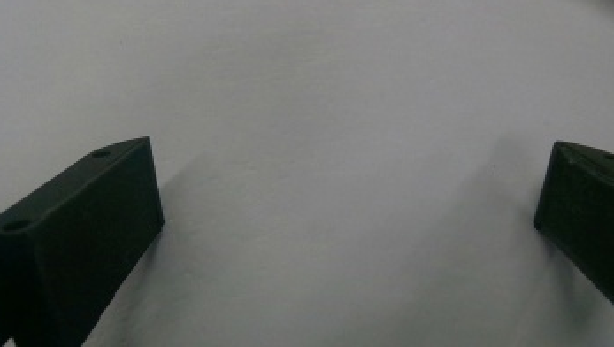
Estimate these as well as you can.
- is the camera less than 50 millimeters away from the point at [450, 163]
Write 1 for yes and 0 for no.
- 0
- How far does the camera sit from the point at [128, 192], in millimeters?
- 76 millimeters
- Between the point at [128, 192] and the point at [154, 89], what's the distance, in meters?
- 0.050 meters
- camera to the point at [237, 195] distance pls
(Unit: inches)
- 4.0 inches
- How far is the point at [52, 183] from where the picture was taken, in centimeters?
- 6.8 centimeters
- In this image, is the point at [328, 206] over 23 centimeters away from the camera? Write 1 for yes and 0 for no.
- 0
